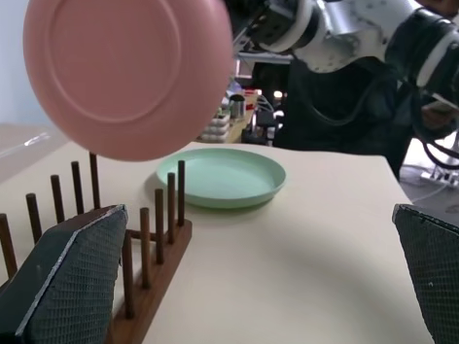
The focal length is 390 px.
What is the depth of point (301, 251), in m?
0.429
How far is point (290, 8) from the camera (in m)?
0.331
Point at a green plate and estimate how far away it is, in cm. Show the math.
Pixel: (224, 178)
Endpoints: (158, 178), (285, 178)
Span in pixels = 285 - 158 = 127 px
Real span ~ 18.8 cm
Depth = focal length * real span / span in pixels = 390 * 18.8 / 127 = 57.7 cm
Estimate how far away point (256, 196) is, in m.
0.505
